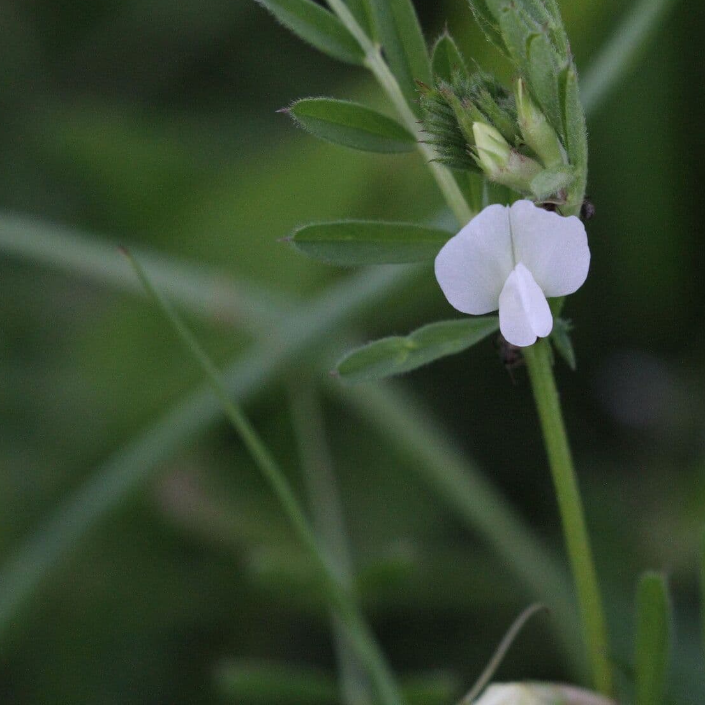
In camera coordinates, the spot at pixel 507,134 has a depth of 0.193 m.
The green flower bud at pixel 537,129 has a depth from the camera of 0.190 m.
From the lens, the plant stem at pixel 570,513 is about 0.208 m away.
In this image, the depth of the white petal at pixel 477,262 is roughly 0.185 m.
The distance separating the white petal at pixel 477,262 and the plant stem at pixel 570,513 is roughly 0.038 m.
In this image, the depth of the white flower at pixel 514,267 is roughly 0.189 m.
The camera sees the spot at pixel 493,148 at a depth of 0.188 m.
